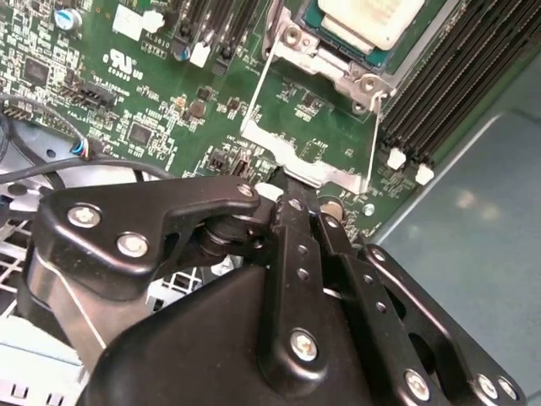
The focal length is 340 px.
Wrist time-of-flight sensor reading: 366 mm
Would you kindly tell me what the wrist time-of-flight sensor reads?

366 mm

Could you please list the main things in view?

Green circuit board, processor, memory slots, cables, black gripper

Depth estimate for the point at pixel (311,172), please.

Looks like 15.4 centimeters.

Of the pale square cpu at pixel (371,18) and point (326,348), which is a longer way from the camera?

I think the pale square cpu at pixel (371,18).

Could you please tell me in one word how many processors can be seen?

One

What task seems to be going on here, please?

The robot seems to be working on the processor socket of a computer motherboard.

